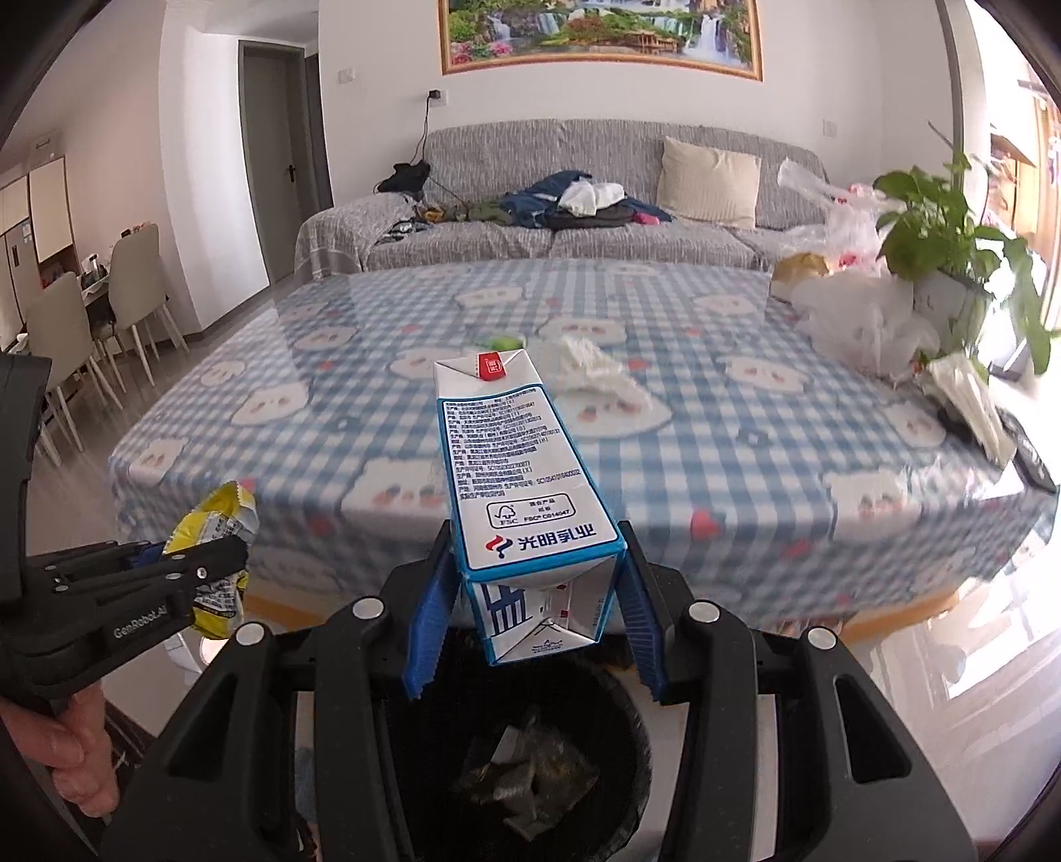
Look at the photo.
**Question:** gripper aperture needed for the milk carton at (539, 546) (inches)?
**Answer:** 1.5 inches.

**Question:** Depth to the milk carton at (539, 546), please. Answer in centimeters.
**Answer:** 9.5 centimeters.

